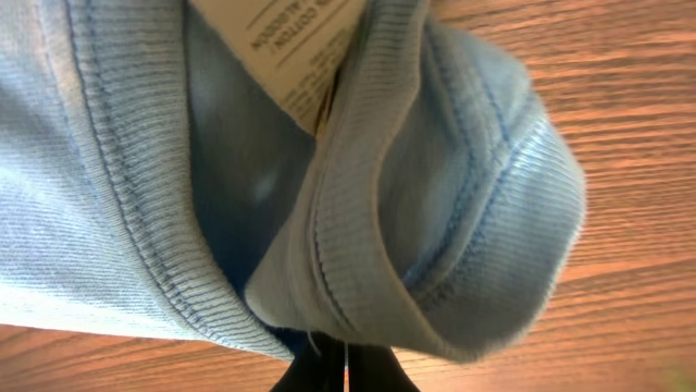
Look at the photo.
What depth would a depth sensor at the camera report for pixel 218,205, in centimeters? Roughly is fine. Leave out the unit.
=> 12
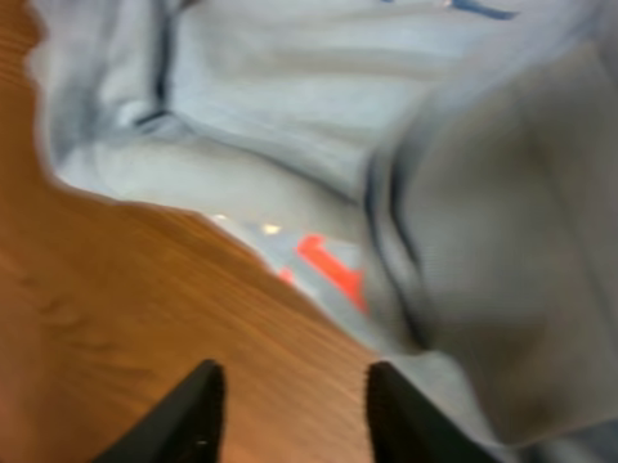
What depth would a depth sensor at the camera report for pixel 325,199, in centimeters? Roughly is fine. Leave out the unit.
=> 13
